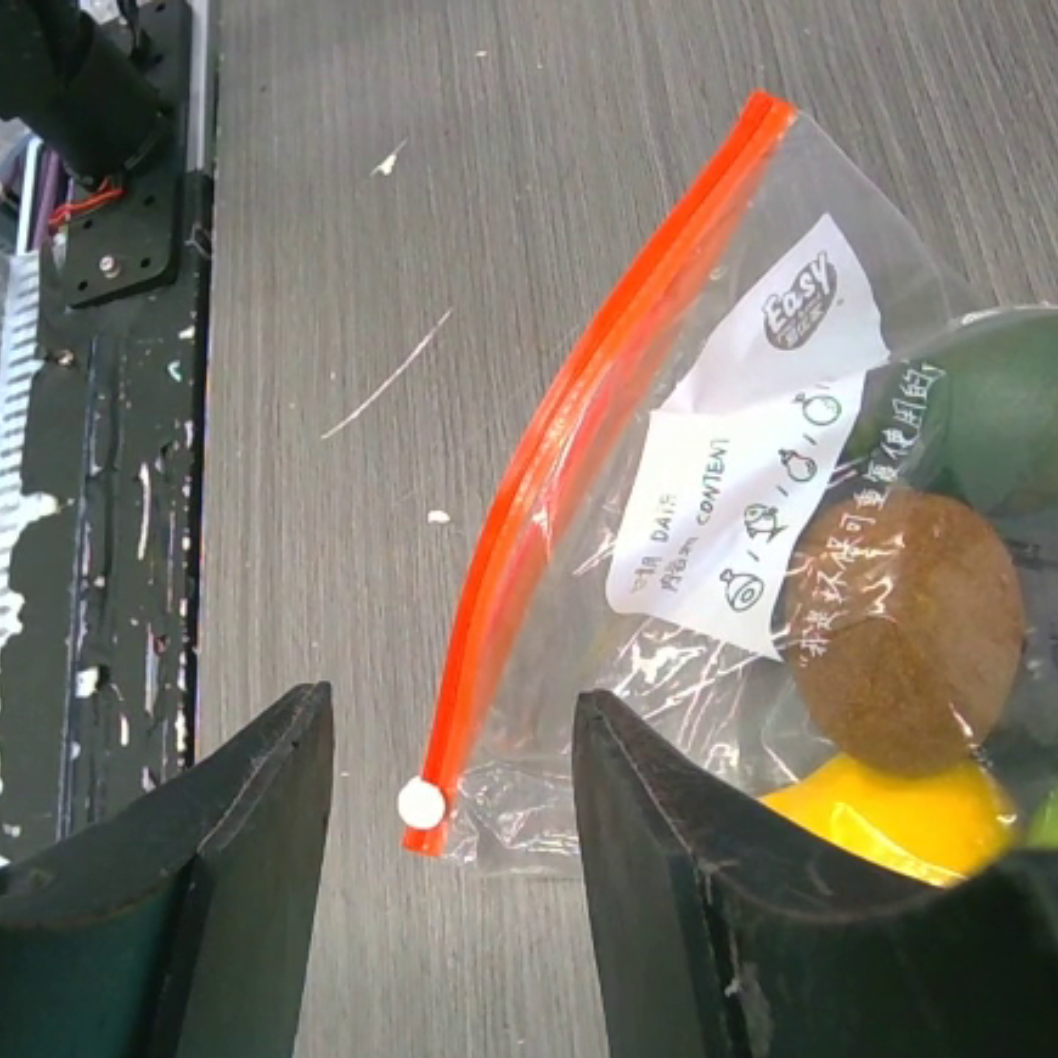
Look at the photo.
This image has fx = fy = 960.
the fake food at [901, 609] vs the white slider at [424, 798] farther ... The white slider.
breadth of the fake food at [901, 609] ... 5.3 cm.
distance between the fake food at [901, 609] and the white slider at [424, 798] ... 15.9 cm.
